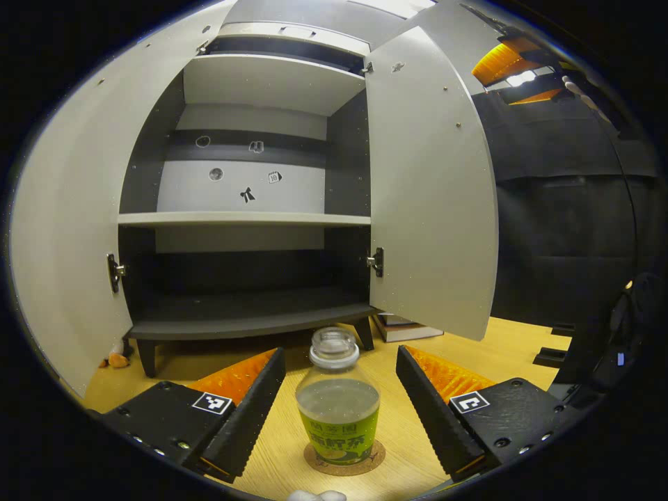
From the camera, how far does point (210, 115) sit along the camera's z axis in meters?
0.47

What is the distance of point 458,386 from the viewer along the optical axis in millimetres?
79

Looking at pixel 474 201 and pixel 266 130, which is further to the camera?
pixel 266 130

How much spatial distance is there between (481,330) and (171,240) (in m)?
0.67

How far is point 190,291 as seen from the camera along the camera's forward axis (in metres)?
0.50

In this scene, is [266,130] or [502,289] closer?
[266,130]

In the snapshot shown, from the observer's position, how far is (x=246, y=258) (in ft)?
1.85

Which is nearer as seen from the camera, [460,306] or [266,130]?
[460,306]

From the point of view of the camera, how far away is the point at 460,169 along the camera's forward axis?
0.25 meters

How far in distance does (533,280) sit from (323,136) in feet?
3.98

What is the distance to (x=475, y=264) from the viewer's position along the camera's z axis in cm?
24.3

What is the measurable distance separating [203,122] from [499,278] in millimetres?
1370

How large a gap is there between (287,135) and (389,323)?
2.148 feet

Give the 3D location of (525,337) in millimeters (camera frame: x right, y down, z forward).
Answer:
(479, 249, 365)

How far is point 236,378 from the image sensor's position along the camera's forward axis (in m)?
0.10

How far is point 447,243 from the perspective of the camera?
0.919ft

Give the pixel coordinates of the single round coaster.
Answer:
(344, 470)

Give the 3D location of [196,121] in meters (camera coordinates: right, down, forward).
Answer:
(-0.406, -0.424, 0.452)
